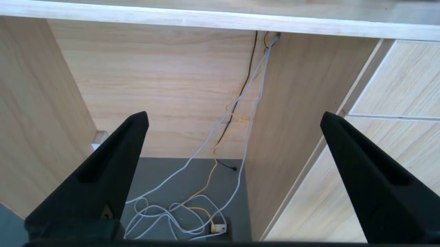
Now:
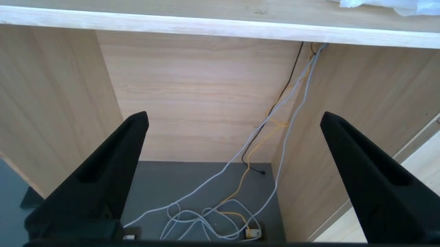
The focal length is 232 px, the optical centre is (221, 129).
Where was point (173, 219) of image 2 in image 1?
[139, 213]
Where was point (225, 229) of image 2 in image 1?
[190, 224]
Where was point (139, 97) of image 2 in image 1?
[103, 91]
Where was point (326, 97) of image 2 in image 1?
[277, 91]
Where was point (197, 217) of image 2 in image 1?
[164, 211]
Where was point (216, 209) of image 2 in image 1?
[183, 204]
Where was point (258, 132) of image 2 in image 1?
[225, 128]
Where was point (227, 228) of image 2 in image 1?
[192, 223]
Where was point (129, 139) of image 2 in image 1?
on the gripper
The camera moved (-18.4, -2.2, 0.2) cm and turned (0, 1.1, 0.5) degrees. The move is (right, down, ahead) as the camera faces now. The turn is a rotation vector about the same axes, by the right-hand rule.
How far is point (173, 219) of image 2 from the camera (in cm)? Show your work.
Same point in image 1: (139, 213)
Lens distortion: small
With the camera's turn undone = (139, 213) rotated by (0, -1.1, -0.5) degrees = (135, 214)
Parallax in x = 135 - 173 = -38 px
Pixels from centre = 135 - 221 = -86 px
Depth = (focal length * move right - pixels from centre * move ahead) / parallax = (232 * (-18.4) - (-86) * 0.2) / (-38) = (-4268.8 - (-17.2)) / (-38) = -4251.6 / (-38) = 111.9 cm
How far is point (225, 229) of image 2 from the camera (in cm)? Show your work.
Same point in image 1: (190, 224)
Lens distortion: small
With the camera's turn undone = (190, 224) rotated by (0, -1.1, -0.5) degrees = (186, 225)
Parallax in x = 186 - 225 = -39 px
Pixels from centre = 186 - 221 = -35 px
Depth = (focal length * move right - pixels from centre * move ahead) / parallax = (232 * (-18.4) - (-35) * 0.2) / (-39) = (-4268.8 - (-7)) / (-39) = -4261.8 / (-39) = 109.3 cm
